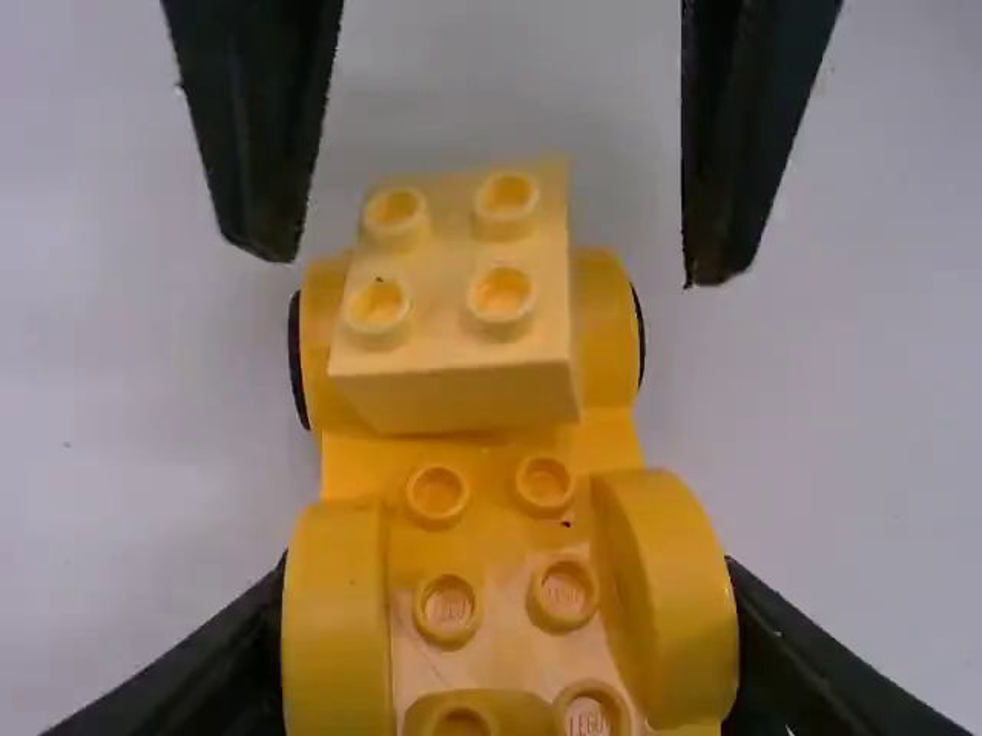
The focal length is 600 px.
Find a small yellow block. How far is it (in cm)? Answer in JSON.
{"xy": [454, 325], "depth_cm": 7.7}
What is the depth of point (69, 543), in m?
0.101
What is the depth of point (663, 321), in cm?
13.7
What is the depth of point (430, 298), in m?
0.079
